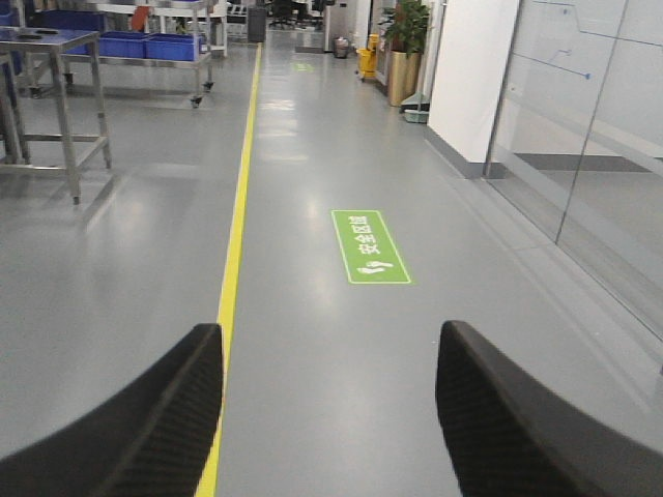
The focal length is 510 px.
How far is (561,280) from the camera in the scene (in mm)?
2333

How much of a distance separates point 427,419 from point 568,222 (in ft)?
5.082

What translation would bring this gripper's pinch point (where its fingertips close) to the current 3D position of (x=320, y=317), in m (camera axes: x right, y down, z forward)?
(-0.041, 0.286, 1.797)

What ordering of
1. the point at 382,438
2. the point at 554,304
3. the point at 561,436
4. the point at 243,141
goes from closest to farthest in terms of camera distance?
the point at 561,436
the point at 382,438
the point at 554,304
the point at 243,141

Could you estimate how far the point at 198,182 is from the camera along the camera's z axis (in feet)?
10.135

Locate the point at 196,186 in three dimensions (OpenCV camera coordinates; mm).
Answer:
(-796, -274, 3018)

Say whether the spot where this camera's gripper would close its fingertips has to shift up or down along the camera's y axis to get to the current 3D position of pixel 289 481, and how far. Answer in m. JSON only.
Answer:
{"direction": "down", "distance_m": 0.584}

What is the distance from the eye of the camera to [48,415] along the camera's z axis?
1.399 m

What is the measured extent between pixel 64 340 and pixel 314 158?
7.498 ft

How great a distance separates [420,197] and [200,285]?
1574 mm

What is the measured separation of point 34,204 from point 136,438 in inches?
117.82

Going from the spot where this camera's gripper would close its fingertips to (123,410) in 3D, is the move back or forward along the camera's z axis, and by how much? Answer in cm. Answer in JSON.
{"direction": "back", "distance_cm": 4.1}

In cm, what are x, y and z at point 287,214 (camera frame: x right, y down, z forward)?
(-23.7, -9.9, 274.3)

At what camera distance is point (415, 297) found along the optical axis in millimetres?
2089

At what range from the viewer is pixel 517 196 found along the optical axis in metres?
3.107

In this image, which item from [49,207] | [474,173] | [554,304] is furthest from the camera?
[474,173]

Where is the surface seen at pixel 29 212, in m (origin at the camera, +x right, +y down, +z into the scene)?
(-1.500, -0.103, 2.561)

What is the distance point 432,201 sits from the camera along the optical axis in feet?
10.144

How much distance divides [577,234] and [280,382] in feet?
5.611

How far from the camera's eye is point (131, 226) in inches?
98.40

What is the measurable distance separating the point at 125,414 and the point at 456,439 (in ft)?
0.215

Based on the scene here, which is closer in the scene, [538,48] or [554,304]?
[554,304]

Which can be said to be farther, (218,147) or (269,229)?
(218,147)

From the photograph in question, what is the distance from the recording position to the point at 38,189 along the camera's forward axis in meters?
2.826

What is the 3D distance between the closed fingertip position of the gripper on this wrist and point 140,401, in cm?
4.9

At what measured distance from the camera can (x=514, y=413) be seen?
80 millimetres

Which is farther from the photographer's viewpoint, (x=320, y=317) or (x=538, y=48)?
(x=538, y=48)
